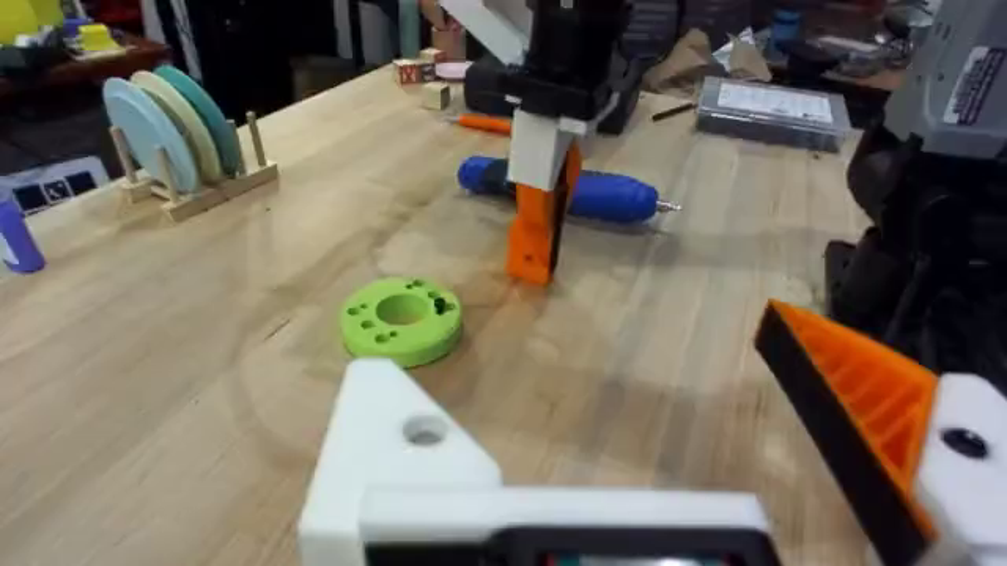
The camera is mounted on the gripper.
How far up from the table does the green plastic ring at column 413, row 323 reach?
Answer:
Its top is 22mm up.
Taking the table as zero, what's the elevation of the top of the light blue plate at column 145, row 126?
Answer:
Its top is 110mm up.
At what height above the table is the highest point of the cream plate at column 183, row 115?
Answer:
Its top is 116mm up.
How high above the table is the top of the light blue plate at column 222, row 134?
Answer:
Its top is 116mm up.
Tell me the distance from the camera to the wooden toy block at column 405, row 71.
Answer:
The camera is 911mm from the wooden toy block at column 405, row 71.
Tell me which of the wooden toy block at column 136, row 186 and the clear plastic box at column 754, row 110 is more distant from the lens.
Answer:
The clear plastic box is more distant.
